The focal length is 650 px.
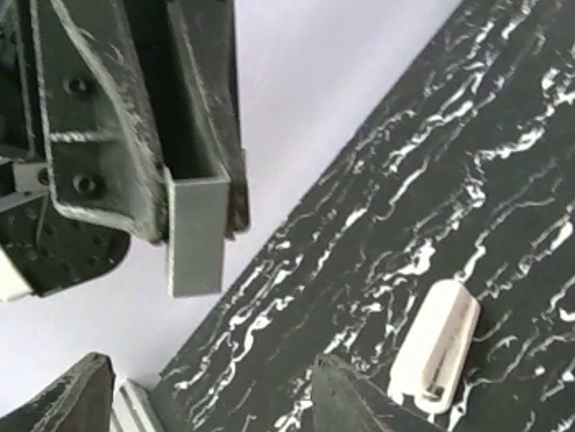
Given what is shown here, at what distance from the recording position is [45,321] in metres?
0.78

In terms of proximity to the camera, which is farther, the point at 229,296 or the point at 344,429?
the point at 229,296

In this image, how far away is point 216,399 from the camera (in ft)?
2.30

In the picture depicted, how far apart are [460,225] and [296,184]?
28.0 centimetres

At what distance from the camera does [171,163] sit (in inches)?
7.31

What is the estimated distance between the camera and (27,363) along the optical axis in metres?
0.78

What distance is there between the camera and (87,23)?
171 mm

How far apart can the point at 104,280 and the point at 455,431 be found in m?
0.48

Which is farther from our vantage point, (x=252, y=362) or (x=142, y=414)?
(x=142, y=414)

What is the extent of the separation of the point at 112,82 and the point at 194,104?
2.1 centimetres

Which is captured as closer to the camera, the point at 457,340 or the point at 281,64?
the point at 457,340

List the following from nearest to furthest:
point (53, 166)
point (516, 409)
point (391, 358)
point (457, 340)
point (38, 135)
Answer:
point (53, 166) < point (38, 135) < point (516, 409) < point (457, 340) < point (391, 358)

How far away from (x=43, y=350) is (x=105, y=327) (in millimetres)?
84

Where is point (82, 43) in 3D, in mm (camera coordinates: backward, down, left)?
(-167, -44, 53)

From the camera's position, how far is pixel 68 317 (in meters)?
0.79

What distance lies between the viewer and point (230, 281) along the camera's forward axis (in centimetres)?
82.7

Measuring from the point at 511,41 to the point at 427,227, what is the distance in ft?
0.79

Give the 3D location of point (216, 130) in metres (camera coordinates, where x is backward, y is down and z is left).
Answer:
(-0.157, -0.020, 0.017)

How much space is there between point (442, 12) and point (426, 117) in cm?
19.2

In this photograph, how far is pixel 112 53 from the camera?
0.545 feet

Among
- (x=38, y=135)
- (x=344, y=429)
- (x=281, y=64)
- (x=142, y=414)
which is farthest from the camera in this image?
(x=281, y=64)

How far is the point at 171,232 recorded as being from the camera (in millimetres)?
139

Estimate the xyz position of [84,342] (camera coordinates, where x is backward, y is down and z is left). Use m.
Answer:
(-0.805, 0.164, 0.264)
